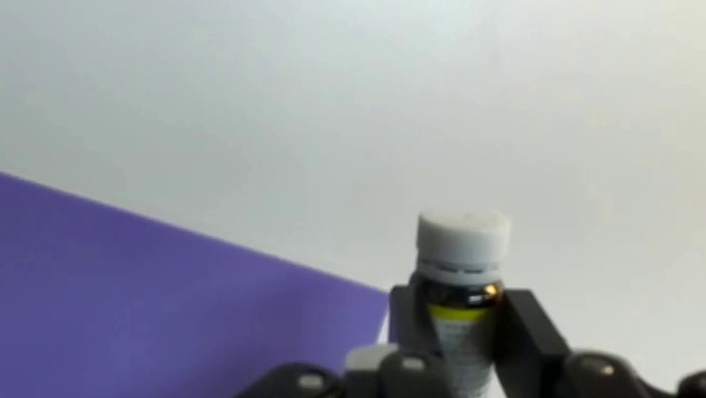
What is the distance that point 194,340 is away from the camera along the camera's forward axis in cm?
23.3

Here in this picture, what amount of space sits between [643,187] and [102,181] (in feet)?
0.64

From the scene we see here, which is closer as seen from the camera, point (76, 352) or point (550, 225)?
point (76, 352)

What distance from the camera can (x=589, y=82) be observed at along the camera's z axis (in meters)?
0.27

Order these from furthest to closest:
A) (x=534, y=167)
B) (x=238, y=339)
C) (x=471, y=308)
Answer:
(x=534, y=167) → (x=238, y=339) → (x=471, y=308)

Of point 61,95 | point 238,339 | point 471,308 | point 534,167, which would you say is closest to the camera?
point 471,308

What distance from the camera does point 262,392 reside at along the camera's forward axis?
0.12 m

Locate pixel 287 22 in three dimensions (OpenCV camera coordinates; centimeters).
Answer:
(-2.1, -5.6, 23.4)

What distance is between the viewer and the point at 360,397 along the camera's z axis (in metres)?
0.12

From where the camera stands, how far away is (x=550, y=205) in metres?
0.27

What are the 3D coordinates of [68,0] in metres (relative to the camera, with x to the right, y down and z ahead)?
(-0.084, -0.058, 0.216)

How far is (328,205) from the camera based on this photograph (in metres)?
0.24

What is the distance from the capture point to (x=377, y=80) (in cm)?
24.4

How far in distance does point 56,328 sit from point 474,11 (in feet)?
0.57

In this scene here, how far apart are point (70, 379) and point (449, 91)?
0.16 meters

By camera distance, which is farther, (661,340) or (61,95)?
(661,340)

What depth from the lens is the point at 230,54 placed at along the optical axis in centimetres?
23.0

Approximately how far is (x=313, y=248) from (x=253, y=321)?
0.03 m

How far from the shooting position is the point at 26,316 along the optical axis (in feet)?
0.71

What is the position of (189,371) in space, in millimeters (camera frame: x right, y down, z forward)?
(-54, 57, 233)

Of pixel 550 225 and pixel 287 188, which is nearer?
pixel 287 188

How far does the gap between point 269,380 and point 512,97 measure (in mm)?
169

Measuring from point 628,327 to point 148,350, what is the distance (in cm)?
18.1
